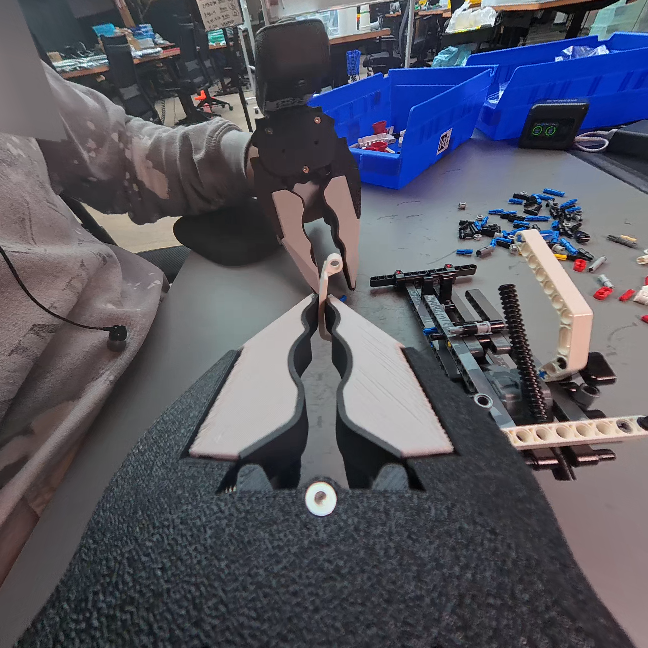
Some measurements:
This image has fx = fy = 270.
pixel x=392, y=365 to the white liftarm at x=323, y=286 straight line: 58mm
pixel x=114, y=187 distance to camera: 349mm
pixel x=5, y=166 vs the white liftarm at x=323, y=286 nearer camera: the white liftarm at x=323, y=286
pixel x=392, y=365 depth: 89mm
